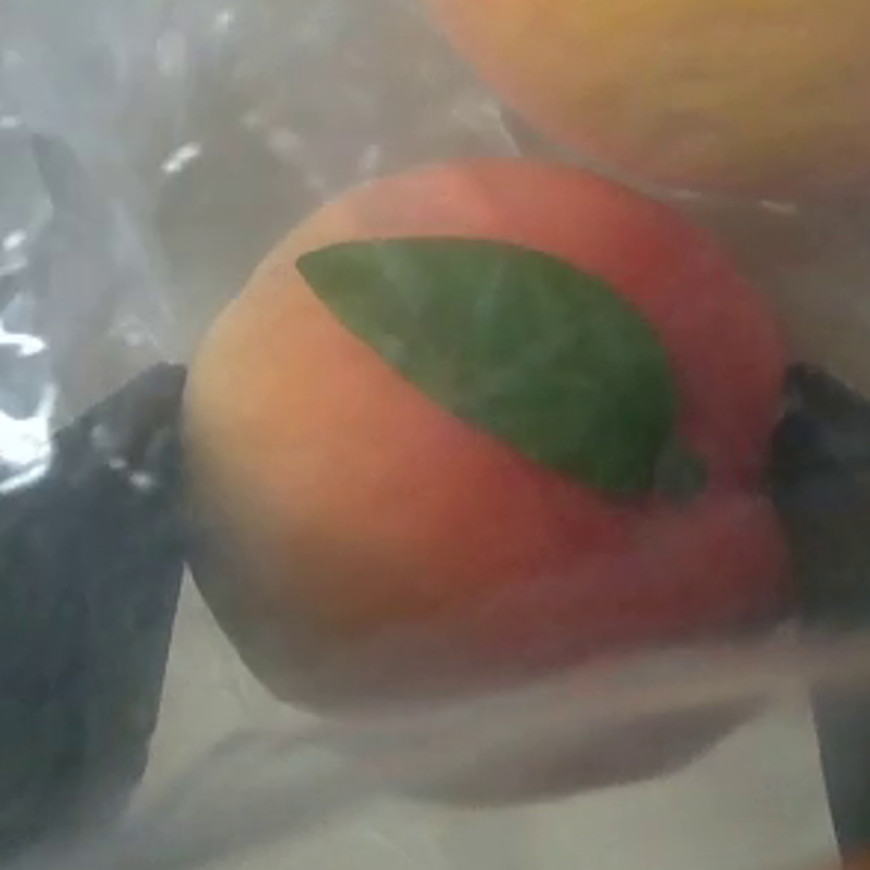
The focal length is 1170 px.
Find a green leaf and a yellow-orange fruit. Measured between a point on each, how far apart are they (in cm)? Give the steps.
Green leaf: at (507, 332), depth ~ 10.4 cm
Yellow-orange fruit: at (395, 554), depth ~ 9.9 cm
Difference in the image plane ~ 2.1 cm
Depth difference = 10.4 - 9.9 = 0.5 cm
Total distance = sqrt(difference in the image plane**2 + depth difference**2) = sqrt(2.1**2 + 0.5**2) = 2.2 cm
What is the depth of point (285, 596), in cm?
9.9
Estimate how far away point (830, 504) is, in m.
0.093
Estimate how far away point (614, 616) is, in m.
0.102
